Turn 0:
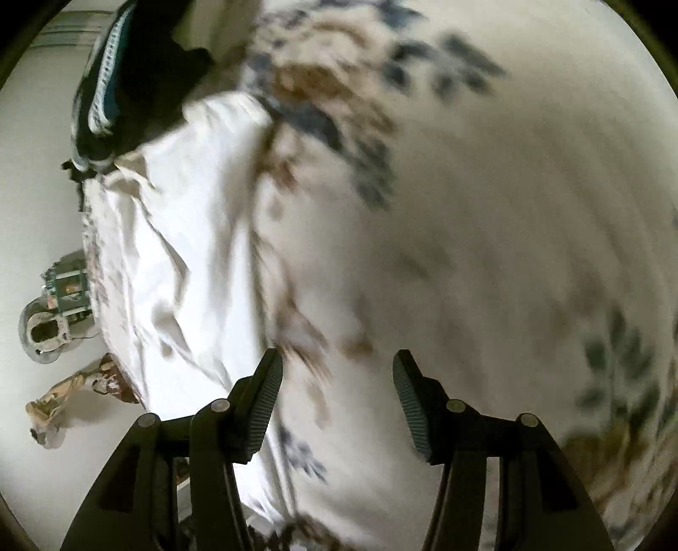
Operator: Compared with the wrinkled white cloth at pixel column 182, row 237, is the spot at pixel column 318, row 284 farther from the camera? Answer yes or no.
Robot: no
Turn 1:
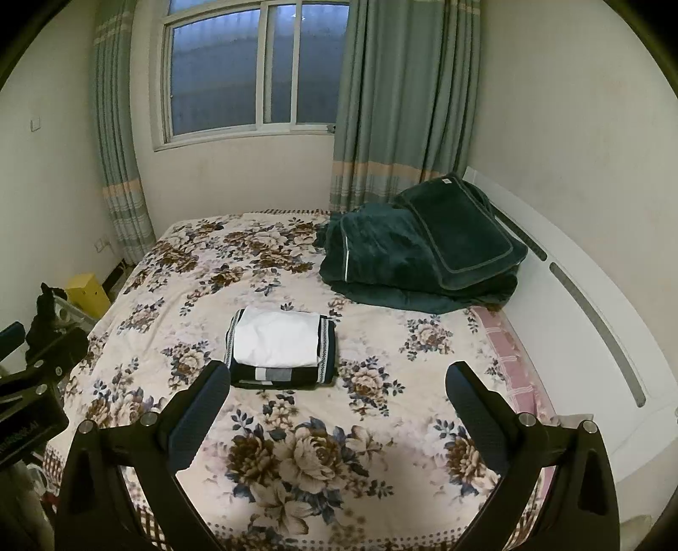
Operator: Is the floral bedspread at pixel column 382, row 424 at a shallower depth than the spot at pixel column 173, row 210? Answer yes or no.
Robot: yes
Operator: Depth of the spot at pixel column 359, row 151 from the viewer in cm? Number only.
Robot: 148.3
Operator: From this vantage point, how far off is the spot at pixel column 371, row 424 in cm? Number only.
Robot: 66.1
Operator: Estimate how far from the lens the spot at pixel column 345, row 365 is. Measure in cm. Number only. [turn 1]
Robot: 80.8
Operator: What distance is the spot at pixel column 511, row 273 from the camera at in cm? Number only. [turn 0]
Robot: 11.3
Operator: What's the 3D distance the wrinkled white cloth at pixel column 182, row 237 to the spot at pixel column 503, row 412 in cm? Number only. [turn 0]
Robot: 31.2
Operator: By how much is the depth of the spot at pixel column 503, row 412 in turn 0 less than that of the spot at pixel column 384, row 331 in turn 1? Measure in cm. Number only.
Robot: 79.6
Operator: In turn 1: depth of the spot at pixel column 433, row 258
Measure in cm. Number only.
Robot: 97.0
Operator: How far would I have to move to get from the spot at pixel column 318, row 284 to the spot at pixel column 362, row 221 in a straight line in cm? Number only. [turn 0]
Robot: 5.1
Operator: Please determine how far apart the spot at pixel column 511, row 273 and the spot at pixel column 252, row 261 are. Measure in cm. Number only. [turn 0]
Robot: 17.6
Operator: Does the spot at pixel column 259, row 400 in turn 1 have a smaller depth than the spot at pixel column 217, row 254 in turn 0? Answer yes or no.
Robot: no
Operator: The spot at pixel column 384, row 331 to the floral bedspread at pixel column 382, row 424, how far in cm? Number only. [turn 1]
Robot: 35.1
